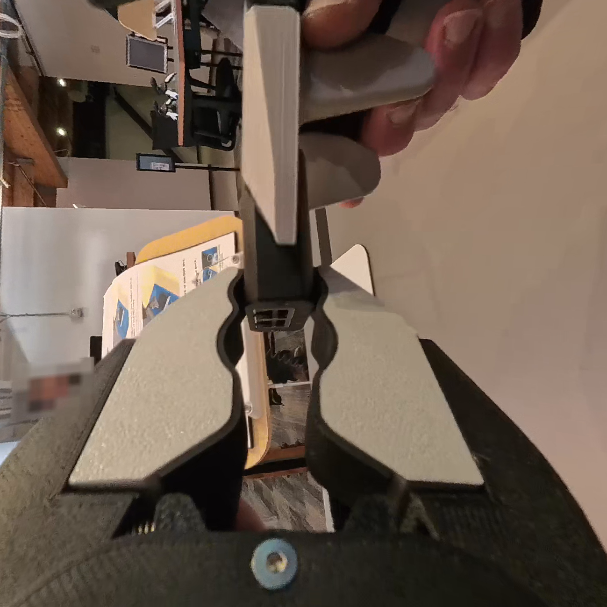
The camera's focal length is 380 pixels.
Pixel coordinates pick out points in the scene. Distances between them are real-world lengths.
How far are pixel (x=540, y=3) and pixel (x=405, y=188) from each other? Answer in a sentence.
Answer:
The segment joining pixel (x=540, y=3) and pixel (x=405, y=188) has a length of 27.3 cm.
Could you estimate how far pixel (x=475, y=299) is from the camera? Answer in a sentence.
Answer:
The estimated depth of pixel (x=475, y=299) from the camera is 34.6 cm.
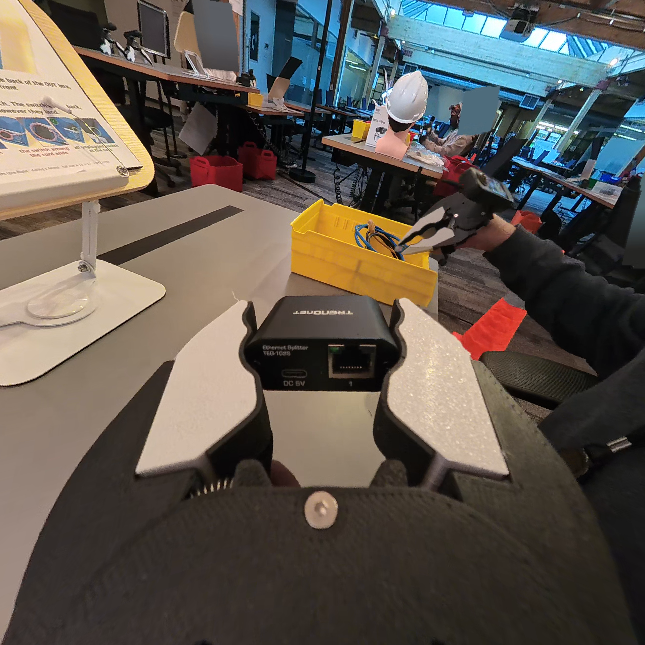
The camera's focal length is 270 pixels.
How far are pixel (x=192, y=104) and pixel (x=416, y=267) from each other? Answer in a sentence.
Answer:
The segment joining pixel (x=192, y=104) and pixel (x=416, y=267) has a length of 407.7 cm.
Could you estimate how far pixel (x=220, y=125) is from the camera? Answer in a sentence.
Answer:
The estimated depth of pixel (x=220, y=125) from the camera is 282.5 cm.
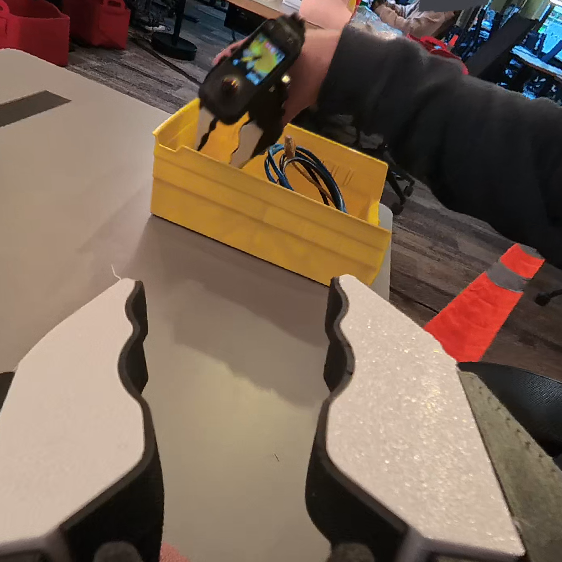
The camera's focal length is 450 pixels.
How far are pixel (x=217, y=294) and pixel (x=188, y=311) from each other? Answer in a sentence.
Answer:
The segment joining pixel (x=217, y=294) and pixel (x=188, y=311) has a length of 4.7 cm.
Could you estimate how far pixel (x=188, y=311) is from the camera? Answer in a sentence.
Answer:
The estimated depth of pixel (x=188, y=311) from the camera is 44.1 cm.
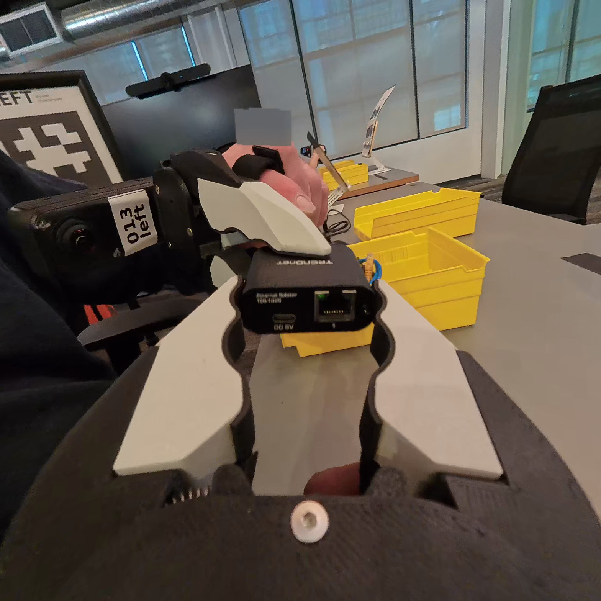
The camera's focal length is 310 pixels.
How far are pixel (x=128, y=68) and pixel (x=398, y=427) from each other? Answer in a sentence.
Answer:
The segment joining pixel (x=128, y=68) and pixel (x=398, y=427) has a length of 579.1 cm.
Could you estimate how far pixel (x=79, y=429) is from the camera? Answer in a sentence.
Answer:
The estimated depth of pixel (x=79, y=429) from the camera is 6.8 cm.
